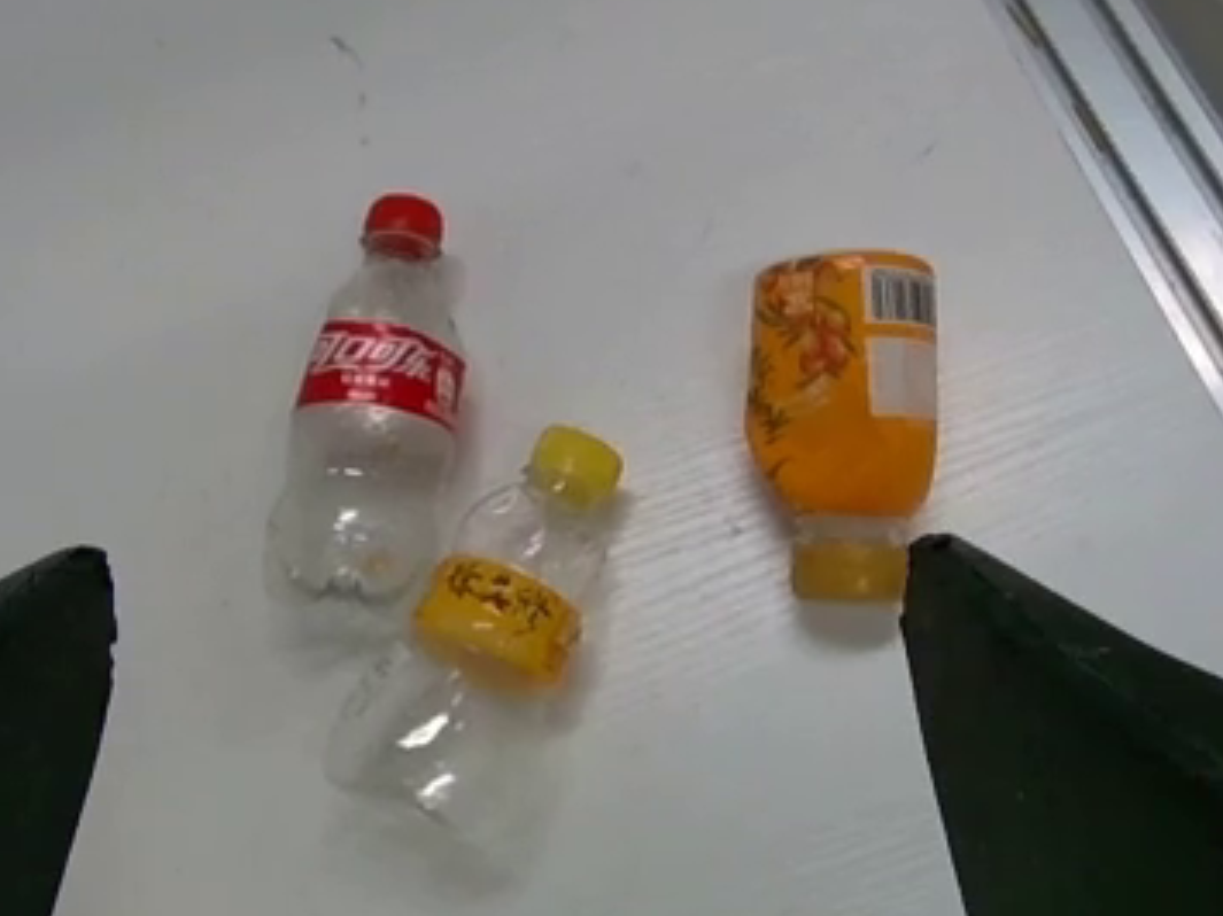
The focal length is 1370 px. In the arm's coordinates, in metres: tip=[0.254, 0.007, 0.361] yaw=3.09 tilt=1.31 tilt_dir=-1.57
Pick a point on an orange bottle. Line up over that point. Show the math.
Orange bottle: pixel (842, 366)
Where the gripper would land: (718, 869)
Error right in the image: about 0.052 m
Error up in the image: about 0.148 m
Image right, in the arm's axes = (cos(yaw), sin(yaw)) = (cos(3.09), sin(3.09)) = (-0.999, 0.052)
Image up, in the arm's axes = (-sin(yaw), cos(yaw)) = (-0.052, -0.999)
Move = error right * image right + error up * image up = 0.052 * (-0.999, 0.052) + 0.148 * (-0.052, -0.999) = (-0.060, -0.145) m
Target = tip + move = (0.254, 0.007) + (-0.060, -0.145) = (0.194, -0.138) m
Length of the move = sqrt((-0.060)^2 + (-0.145)^2) = 0.157 m
Already lined up (within 0.02 m)? 0.157 >= 0.02, so no
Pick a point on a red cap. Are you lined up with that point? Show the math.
Red cap: pixel (397, 222)
Where the gripper would land: (718, 869)
Error right in the image: about -0.105 m
Error up in the image: about 0.230 m
Image right, in the arm's axes = (cos(yaw), sin(yaw)) = (cos(3.09), sin(3.09)) = (-0.999, 0.052)
Image up, in the arm's axes = (-sin(yaw), cos(yaw)) = (-0.052, -0.999)
Move = error right * image right + error up * image up = -0.105 * (-0.999, 0.052) + 0.230 * (-0.052, -0.999) = (0.093, -0.235) m
Target = tip + move = (0.254, 0.007) + (0.093, -0.235) = (0.347, -0.228) m
Length of the move = sqrt(0.093^2 + (-0.235)^2) = 0.253 m
Lined up (within 0.02 m)? 0.253 >= 0.02, so no
